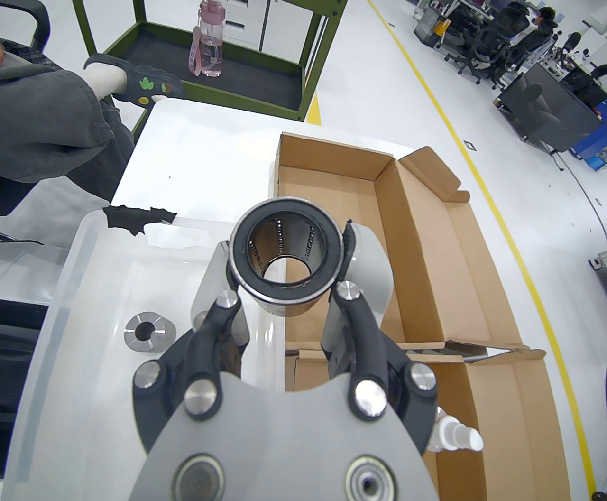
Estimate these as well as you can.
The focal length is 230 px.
Operator: Taking depth into account, what's the distance between the spot at pixel x=531, y=103 and the linear bearing at pixel x=288, y=295 (cm)? Just the number.
Robot: 401.9
Operator: Taking depth into account, what's the distance between the spot at pixel x=64, y=72 and the spot at pixel x=187, y=241 (cm)? Just the number.
Robot: 46.0
Operator: Taking depth into account, what's the distance between the spot at pixel x=164, y=441 and the spot at pixel x=429, y=205 (cm)? Just the number.
Robot: 49.5
Operator: Taking depth into account, what's the distance between the spot at pixel x=76, y=348 and the spot at pixel x=308, y=451 (cm)? Just the number.
Robot: 32.0
